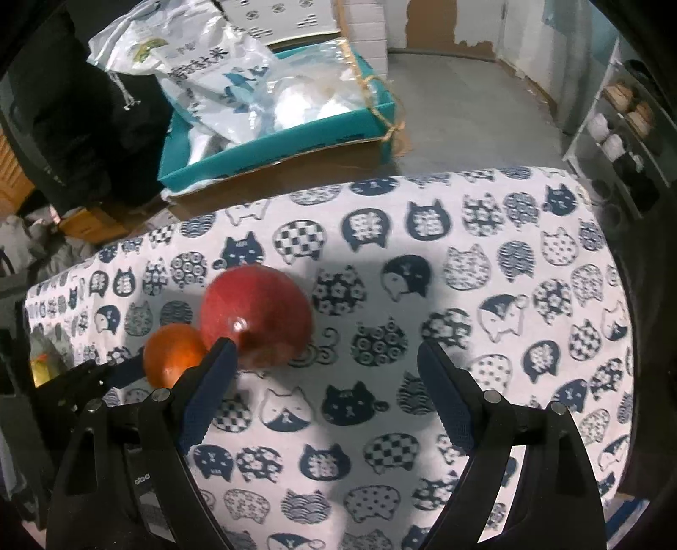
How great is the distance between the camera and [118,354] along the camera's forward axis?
20.0cm

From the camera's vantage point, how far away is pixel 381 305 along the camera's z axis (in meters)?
0.19

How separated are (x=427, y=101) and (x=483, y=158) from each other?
348 millimetres

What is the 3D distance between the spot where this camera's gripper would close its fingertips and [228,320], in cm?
5.8

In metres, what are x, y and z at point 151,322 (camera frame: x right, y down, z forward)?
(-0.171, 0.048, 0.210)

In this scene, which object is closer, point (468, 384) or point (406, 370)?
point (468, 384)

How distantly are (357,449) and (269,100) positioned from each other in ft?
1.38

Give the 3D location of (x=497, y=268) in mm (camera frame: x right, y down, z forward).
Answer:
(139, -4, 182)

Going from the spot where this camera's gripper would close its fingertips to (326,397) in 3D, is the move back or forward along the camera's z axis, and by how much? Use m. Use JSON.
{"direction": "forward", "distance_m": 0.050}

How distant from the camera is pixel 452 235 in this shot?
0.626ft

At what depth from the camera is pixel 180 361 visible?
0.14 meters

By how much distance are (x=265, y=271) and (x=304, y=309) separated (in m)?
0.03

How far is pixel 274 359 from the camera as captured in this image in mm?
151

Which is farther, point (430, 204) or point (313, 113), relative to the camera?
point (313, 113)

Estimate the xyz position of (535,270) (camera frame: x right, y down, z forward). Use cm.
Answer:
(17.8, -0.3, 17.2)

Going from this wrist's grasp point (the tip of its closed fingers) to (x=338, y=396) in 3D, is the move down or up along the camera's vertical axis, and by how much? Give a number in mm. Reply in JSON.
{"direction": "down", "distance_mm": 54}

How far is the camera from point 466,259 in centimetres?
18.8

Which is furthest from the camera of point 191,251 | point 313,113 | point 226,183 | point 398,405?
point 226,183

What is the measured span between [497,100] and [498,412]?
4.258 ft

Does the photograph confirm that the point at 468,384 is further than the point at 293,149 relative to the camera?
No

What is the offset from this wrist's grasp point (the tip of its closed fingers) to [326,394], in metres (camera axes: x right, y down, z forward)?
(-0.002, 0.054, 0.051)

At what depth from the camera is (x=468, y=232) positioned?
189mm

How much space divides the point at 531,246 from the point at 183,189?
435mm

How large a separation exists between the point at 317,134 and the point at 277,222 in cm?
17.1

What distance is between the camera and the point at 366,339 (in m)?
0.19

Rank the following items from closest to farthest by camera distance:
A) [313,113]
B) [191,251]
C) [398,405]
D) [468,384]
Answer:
[468,384] < [398,405] < [191,251] < [313,113]

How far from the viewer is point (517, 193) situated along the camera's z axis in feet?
0.60
